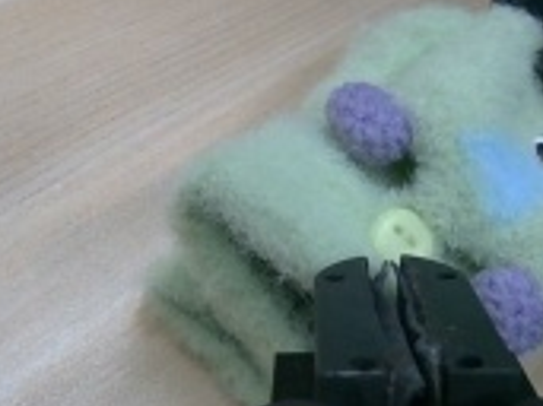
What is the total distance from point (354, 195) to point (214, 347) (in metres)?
0.039

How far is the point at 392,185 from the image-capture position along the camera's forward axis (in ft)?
0.409

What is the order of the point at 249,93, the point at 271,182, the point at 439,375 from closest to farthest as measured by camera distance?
the point at 439,375, the point at 271,182, the point at 249,93

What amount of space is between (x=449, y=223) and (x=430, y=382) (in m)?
0.053

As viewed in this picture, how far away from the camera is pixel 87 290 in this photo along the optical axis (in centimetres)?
13.7

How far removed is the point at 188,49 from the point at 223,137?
0.030 metres

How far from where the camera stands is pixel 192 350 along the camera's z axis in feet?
0.440

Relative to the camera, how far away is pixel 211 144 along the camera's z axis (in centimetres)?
16.8

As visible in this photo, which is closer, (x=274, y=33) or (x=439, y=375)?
(x=439, y=375)

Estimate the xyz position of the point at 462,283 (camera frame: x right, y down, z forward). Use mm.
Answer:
(26, 11, 90)

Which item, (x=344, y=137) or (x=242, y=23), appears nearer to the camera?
(x=344, y=137)

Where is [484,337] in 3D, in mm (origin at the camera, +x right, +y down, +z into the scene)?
(24, 15, 76)

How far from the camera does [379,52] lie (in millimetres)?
157

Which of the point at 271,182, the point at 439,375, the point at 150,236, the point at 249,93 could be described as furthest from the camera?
the point at 249,93

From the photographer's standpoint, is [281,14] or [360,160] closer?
[360,160]

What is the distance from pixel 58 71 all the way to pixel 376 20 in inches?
3.88

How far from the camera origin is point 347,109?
0.123m

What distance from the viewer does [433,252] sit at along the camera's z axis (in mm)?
118

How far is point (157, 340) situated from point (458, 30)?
95mm

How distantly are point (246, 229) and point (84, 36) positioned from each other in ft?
0.283

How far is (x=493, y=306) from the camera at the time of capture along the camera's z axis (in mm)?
95

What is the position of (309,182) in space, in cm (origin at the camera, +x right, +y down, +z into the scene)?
(0.7, -0.3, 11.9)

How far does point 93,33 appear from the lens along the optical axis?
179 mm
